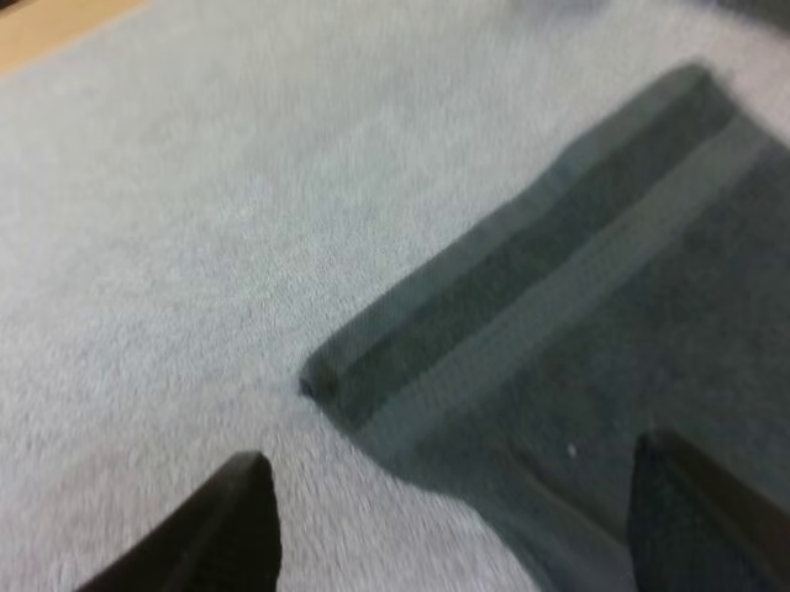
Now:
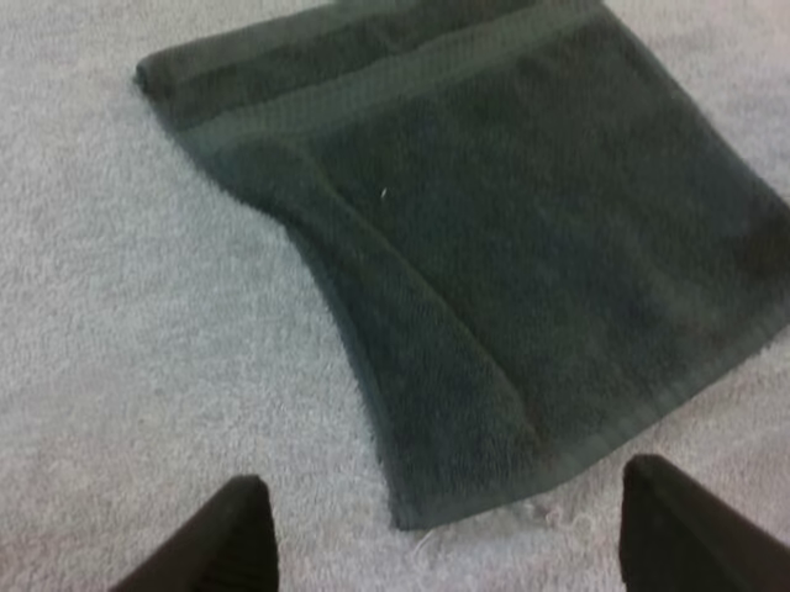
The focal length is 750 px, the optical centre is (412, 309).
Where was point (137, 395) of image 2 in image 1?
out of view
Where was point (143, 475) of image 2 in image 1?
out of view
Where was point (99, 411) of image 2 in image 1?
out of view
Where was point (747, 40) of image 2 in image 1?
out of view
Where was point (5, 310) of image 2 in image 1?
out of view
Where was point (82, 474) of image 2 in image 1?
out of view
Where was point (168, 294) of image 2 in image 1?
out of view
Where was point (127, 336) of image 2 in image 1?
out of view
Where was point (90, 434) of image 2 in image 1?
out of view
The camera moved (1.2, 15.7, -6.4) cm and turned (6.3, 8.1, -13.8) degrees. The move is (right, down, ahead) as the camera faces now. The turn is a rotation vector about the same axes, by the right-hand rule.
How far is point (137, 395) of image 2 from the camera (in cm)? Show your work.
In image 1: out of view, so can't triangulate
Depth ≈ 30.0 cm
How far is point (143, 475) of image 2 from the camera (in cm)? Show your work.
In image 1: out of view, so can't triangulate
Depth ≈ 29.1 cm
